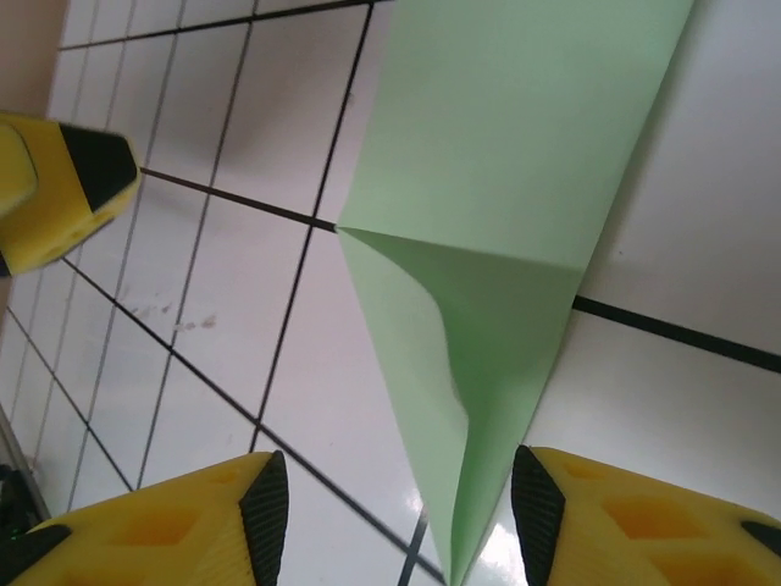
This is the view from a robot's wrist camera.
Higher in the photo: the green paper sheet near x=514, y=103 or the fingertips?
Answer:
the green paper sheet near x=514, y=103
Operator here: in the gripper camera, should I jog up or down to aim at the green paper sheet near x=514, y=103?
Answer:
up
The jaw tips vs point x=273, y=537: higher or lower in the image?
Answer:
higher
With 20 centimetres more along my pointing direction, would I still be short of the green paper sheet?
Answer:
no
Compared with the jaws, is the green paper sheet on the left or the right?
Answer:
right
